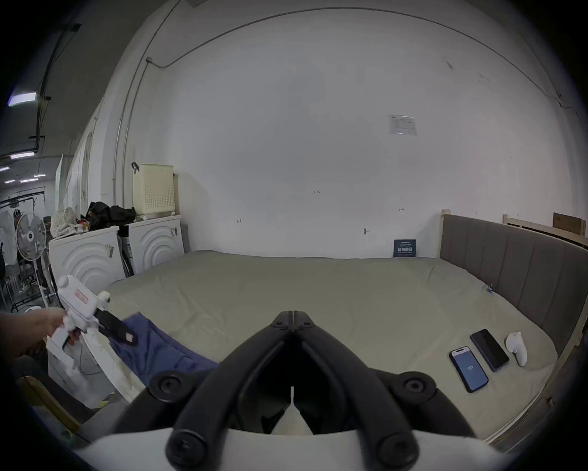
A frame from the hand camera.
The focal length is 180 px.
The vector from the surface at (435, 151) to the surface at (171, 119) has a length of 2.559 m.
The surface at (375, 115) is at a depth of 1.017 m.
The direct distance between the surface at (227, 328) and the surface at (375, 115) works out to 1.516 m.
